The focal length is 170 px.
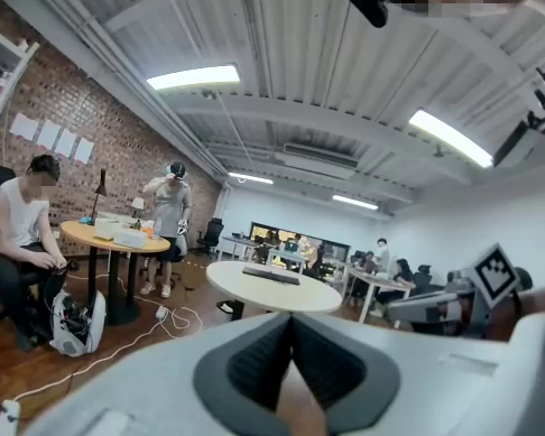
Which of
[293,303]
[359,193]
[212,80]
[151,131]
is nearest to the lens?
[293,303]

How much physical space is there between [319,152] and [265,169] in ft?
7.588

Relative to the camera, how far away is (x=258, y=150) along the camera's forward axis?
344.8cm

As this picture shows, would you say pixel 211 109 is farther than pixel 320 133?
No

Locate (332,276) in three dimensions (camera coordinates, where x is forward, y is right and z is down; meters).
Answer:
(4.547, 1.745, 1.697)

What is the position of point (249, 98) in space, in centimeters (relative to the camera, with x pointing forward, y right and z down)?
(222.3, -35.4, -178.0)

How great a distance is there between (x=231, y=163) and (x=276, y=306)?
5035mm

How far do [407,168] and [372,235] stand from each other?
2.319 meters

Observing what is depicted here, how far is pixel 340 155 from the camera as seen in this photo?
2.869 meters

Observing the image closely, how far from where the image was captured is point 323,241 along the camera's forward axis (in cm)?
482.2

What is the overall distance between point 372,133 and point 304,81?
1132 millimetres

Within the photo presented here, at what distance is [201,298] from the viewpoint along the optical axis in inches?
79.66

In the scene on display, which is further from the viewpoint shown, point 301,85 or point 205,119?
point 205,119

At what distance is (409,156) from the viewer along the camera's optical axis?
1927 mm

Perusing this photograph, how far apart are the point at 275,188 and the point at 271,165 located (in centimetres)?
120.9

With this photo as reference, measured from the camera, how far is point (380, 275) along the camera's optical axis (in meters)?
2.233

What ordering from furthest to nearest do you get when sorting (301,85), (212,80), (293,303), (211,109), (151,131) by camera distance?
1. (151,131)
2. (211,109)
3. (301,85)
4. (212,80)
5. (293,303)

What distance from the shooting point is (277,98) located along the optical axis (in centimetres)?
220.9

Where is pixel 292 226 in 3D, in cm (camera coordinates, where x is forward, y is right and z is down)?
(490.8, 57.7, 26.2)

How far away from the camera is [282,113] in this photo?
213.5 cm

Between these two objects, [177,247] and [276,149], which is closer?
[177,247]

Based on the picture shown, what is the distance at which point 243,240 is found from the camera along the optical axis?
14.543ft

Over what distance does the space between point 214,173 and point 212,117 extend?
241.4 cm
